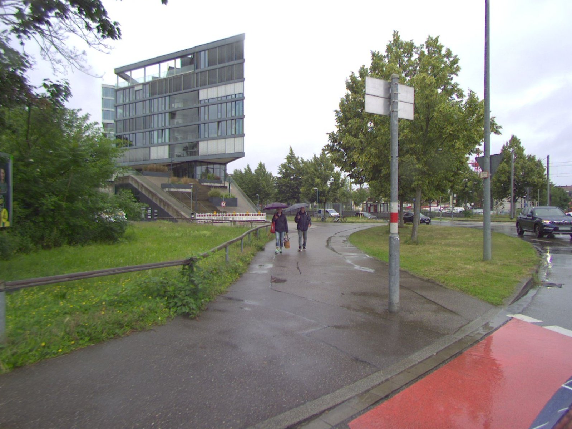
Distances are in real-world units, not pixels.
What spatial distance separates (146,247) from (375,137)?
11028 millimetres

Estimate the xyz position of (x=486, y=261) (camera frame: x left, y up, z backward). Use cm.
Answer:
(-553, -126, -981)

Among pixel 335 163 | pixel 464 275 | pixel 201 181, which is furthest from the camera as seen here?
pixel 201 181

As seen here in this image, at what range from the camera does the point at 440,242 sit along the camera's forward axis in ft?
53.1

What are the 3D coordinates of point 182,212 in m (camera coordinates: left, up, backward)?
(12.08, 0.24, -41.24)

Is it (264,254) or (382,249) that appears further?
(382,249)

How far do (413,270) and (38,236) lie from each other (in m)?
14.0

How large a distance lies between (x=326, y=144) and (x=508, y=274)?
59.2ft

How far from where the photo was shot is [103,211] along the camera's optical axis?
1556 cm

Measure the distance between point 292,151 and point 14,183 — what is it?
57.7 meters

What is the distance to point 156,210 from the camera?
1789 inches

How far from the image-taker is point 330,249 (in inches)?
540

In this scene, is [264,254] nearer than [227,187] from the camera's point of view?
Yes

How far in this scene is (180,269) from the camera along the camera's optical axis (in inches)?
299

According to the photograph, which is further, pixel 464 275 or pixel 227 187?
pixel 227 187

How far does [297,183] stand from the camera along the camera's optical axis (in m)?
66.7

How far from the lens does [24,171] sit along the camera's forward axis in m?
14.5

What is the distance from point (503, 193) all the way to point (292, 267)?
71.1m

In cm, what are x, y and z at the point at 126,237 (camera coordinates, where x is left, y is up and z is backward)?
(824, -113, -1840)

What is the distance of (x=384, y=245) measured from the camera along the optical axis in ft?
49.0

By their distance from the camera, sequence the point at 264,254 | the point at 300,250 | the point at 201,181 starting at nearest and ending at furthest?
the point at 264,254 < the point at 300,250 < the point at 201,181

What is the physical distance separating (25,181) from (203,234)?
8183 mm

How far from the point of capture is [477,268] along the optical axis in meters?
8.81
